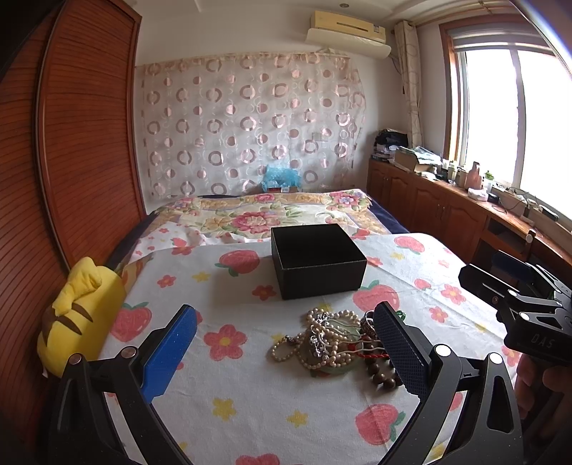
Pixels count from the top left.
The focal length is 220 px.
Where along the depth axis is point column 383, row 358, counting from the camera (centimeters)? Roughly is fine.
22 cm.
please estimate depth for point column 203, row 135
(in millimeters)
1823 mm.
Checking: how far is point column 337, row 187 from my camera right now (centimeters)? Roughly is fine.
224 cm.
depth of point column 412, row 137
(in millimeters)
1756 mm.
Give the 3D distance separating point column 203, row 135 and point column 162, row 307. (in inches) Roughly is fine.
79 in.
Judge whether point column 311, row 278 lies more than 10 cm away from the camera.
Yes.
